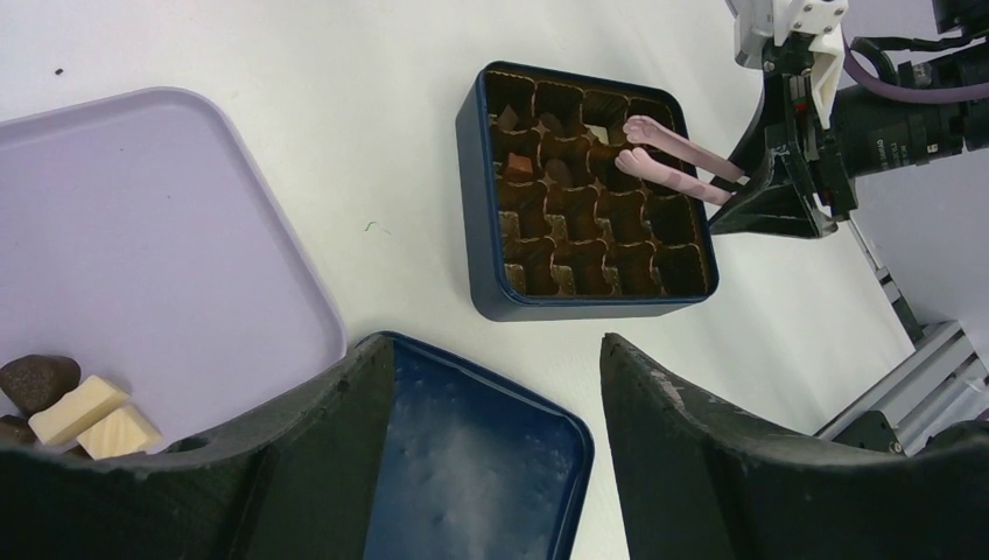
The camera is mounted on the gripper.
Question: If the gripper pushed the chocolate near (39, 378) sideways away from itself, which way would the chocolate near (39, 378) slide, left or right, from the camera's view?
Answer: left

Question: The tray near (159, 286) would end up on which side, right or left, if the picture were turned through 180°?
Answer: right

